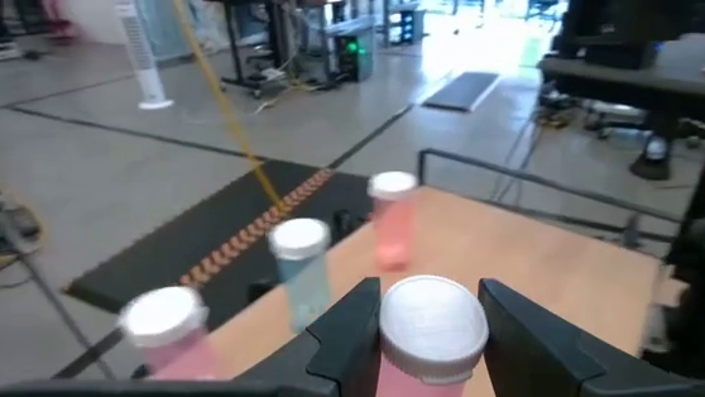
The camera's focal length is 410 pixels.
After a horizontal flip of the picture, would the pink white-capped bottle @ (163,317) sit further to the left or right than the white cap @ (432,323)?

Right

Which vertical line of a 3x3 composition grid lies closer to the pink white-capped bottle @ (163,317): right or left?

Left

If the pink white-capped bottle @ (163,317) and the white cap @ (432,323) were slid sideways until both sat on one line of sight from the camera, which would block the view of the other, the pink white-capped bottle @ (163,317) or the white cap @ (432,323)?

The white cap

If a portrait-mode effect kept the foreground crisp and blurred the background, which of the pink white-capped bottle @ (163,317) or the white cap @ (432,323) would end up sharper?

The white cap

